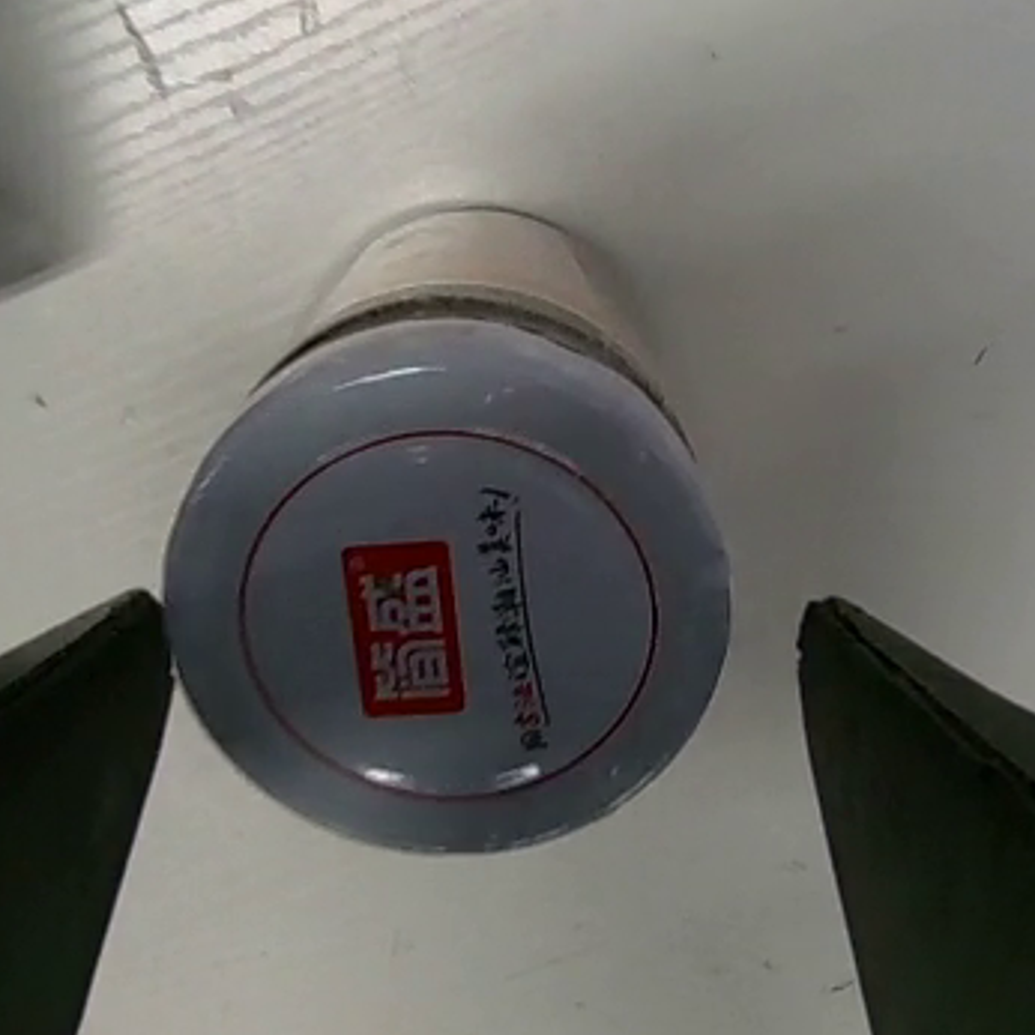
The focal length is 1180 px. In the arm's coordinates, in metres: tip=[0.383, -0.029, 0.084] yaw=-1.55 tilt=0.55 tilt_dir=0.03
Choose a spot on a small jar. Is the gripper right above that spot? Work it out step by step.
Small jar: pixel (450, 578)
Where the gripper would land: (483, 623)
Error right in the picture ≈ -0.002 m
Error up in the picture ≈ 0.018 m
Picture right, in the arm's axes = (cos(yaw), sin(yaw)) = (cos(-1.55), sin(-1.55)) = (0.021, -1.000)
Picture up, in the arm's axes = (-sin(yaw), cos(yaw)) = (1.000, 0.021)
Move = error right × picture right + error up × picture up = -0.002 × (0.021, -1.000) + 0.018 × (1.000, 0.021) = (0.018, 0.002) m
New position = tip + move = (0.383, -0.029) + (0.018, 0.002) = (0.401, -0.027) m
Length of the move = √(0.018² + 0.002²) = 0.018 m
Lined up (within 0.02 m)? 0.018 < 0.02, so yes
